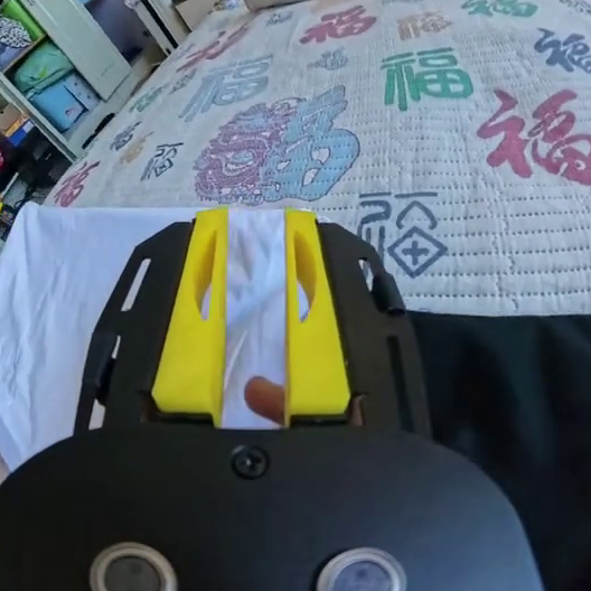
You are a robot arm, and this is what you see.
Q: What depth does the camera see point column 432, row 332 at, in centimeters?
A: 15.3 centimeters
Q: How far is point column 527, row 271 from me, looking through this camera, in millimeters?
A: 183 millimeters
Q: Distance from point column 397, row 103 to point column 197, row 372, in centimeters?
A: 32.1 centimeters
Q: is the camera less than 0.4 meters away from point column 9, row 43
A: nope
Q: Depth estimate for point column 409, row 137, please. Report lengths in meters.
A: 0.256 meters
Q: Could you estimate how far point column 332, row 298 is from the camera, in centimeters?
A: 8.6 centimeters
